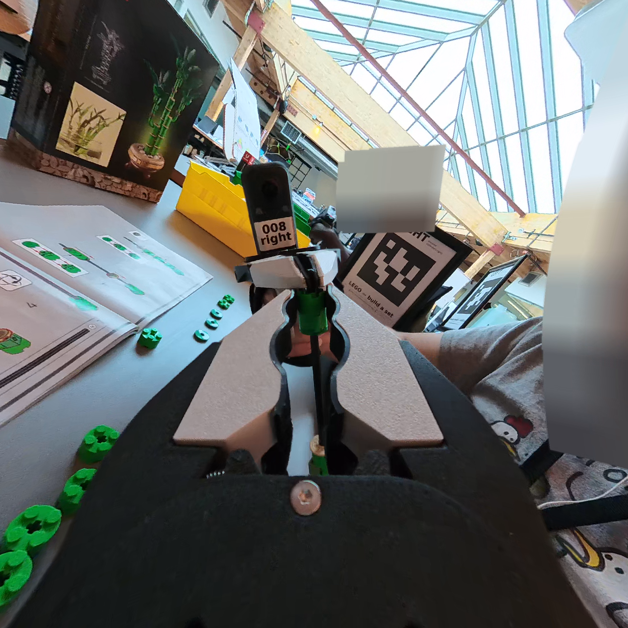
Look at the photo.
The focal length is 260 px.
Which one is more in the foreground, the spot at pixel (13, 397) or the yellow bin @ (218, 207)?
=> spot at pixel (13, 397)
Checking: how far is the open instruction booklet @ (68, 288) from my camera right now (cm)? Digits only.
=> 20.9
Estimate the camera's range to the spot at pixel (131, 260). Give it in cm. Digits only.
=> 31.3
